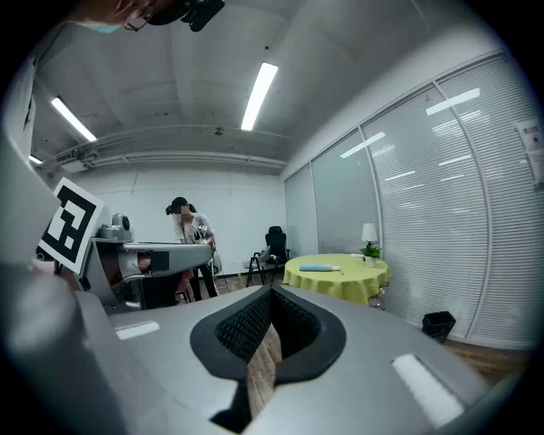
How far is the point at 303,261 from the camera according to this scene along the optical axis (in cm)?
137.6

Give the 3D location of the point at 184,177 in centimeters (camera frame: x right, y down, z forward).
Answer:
(-214.7, -98.8, 269.2)

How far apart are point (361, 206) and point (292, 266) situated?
1.134 m

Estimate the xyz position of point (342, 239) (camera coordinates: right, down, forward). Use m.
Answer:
(0.999, 0.296, 1.705)

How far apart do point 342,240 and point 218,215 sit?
2.595 meters

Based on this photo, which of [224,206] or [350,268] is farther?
[224,206]

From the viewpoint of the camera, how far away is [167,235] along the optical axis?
241.5cm

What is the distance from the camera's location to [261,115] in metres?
2.405

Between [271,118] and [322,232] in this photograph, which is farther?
[271,118]

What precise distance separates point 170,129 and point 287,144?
9.518 ft

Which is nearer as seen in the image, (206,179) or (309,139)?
(309,139)

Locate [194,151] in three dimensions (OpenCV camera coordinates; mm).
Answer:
(-1667, -1430, 2316)

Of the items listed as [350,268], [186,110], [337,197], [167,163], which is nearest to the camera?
[350,268]

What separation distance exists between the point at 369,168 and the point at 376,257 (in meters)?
1.065

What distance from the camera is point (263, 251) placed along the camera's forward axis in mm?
2599

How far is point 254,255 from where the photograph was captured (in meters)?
2.660

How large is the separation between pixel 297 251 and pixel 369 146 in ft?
7.622

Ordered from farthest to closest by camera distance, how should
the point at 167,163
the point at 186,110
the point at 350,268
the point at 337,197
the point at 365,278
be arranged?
the point at 167,163, the point at 186,110, the point at 337,197, the point at 350,268, the point at 365,278

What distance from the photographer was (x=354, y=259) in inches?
48.04

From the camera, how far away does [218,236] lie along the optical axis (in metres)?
2.843

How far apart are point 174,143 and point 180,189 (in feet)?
3.949

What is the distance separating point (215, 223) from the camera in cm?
285.6

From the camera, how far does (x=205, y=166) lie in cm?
290.9
